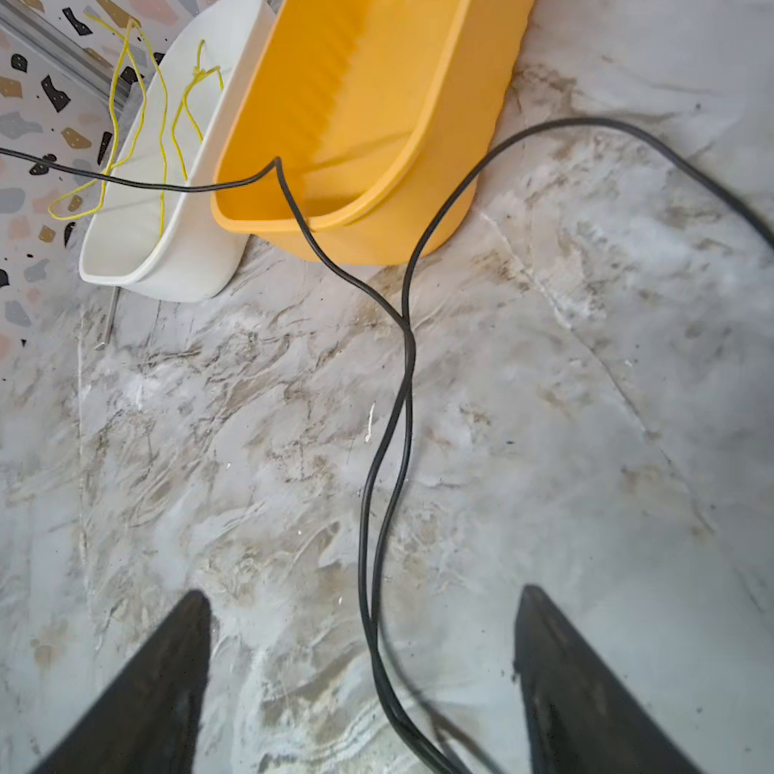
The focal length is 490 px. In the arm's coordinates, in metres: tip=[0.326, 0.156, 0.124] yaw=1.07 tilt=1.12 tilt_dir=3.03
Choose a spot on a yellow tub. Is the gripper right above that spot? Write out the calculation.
Yellow tub: at (375, 97)
Where the gripper would land: (549, 620)
Error right in the picture ≈ -0.057 m
Error up in the picture ≈ 0.293 m
Picture right, in the arm's axes = (cos(yaw), sin(yaw)) = (cos(1.07), sin(1.07)) = (0.480, 0.877)
Picture up, in the arm's axes = (-sin(yaw), cos(yaw)) = (-0.877, 0.480)
Move = error right × picture right + error up × picture up = -0.057 × (0.480, 0.877) + 0.293 × (-0.877, 0.480) = (-0.284, 0.091) m
Goal = tip + move = (0.326, 0.156) + (-0.284, 0.091) = (0.042, 0.247) m
Distance to move = √((-0.284)² + 0.091²) = 0.298 m
Lined up (within 0.02 m)? 0.298 ≥ 0.02, so no
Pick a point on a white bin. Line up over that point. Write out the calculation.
White bin: at (176, 267)
Where the gripper would land: (549, 620)
Error right in the picture ≈ -0.197 m
Error up in the picture ≈ 0.200 m
Picture right, in the arm's axes = (cos(yaw), sin(yaw)) = (cos(1.07), sin(1.07)) = (0.480, 0.877)
Picture up, in the arm's axes = (-sin(yaw), cos(yaw)) = (-0.877, 0.480)
Move = error right × picture right + error up × picture up = -0.197 × (0.480, 0.877) + 0.200 × (-0.877, 0.480) = (-0.270, -0.077) m
Goal = tip + move = (0.326, 0.156) + (-0.270, -0.077) = (0.056, 0.079) m
Distance to move = √((-0.270)² + (-0.077)²) = 0.281 m
Lined up before moving (within 0.02 m)? 0.281 ≥ 0.02, so no
